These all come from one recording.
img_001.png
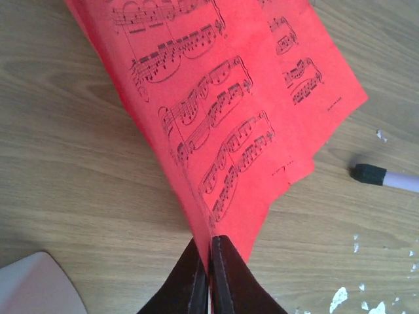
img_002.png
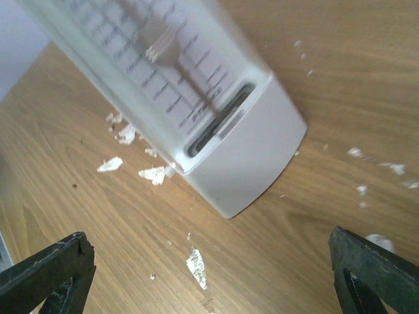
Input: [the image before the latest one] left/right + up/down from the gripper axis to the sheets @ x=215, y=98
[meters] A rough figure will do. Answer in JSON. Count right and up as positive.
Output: {"right_m": 0.00, "up_m": 0.03}
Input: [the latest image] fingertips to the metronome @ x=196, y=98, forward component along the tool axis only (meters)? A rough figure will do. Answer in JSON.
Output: {"estimate_m": 0.07}
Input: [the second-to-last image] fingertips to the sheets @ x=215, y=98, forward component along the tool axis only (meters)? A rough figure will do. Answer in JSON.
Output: {"estimate_m": 0.14}
